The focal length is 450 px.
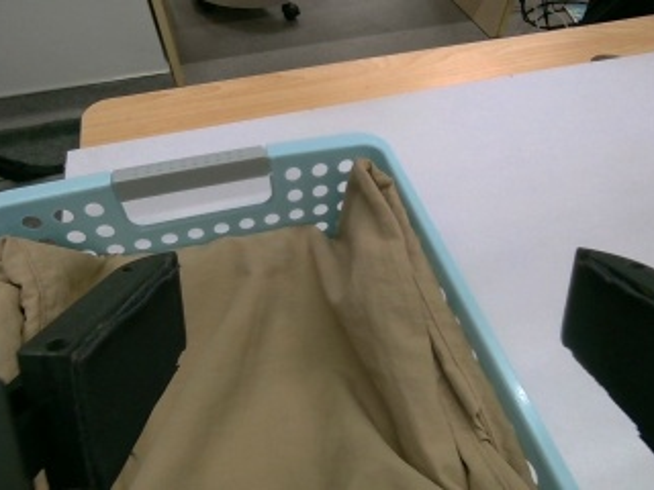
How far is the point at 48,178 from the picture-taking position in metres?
1.155

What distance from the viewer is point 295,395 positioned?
0.681 feet

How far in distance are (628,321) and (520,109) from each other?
36.7 cm

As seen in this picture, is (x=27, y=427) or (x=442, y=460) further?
(x=442, y=460)

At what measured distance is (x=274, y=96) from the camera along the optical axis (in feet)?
1.423

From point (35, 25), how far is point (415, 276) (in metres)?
1.361

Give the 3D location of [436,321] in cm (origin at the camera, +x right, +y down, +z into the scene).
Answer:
(4.6, 3.2, 18.5)

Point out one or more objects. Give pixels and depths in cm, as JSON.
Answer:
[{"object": "white desk", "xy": [610, 143], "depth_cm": 37.1}, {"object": "tan garment", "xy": [301, 348], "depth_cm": 22.4}, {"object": "light blue basket", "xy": [301, 154], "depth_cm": 23.7}]

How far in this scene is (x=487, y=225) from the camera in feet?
1.036

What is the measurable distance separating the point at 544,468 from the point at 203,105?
1.300ft

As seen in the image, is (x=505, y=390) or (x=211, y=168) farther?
(x=211, y=168)

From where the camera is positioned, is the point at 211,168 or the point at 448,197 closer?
the point at 211,168

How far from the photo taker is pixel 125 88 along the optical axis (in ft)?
4.378

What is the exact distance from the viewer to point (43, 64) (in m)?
1.213

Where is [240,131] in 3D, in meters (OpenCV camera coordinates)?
(-0.073, -0.095, 0.371)

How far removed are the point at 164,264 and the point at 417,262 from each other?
13.7 centimetres

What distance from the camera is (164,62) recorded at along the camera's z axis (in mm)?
1332

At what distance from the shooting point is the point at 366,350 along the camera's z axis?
0.600 feet
